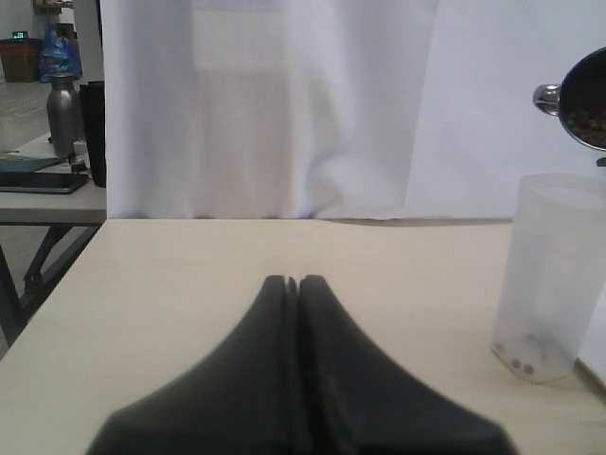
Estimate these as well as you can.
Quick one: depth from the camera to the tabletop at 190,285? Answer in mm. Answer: It's 512 mm away.
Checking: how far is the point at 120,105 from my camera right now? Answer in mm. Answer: About 588 mm.
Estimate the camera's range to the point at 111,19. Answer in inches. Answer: 21.5 in or so.
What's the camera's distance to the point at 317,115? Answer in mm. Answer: Close to 614 mm.
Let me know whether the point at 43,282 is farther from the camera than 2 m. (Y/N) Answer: N.
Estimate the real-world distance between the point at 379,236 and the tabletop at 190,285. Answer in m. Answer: Best guess: 0.265 m.
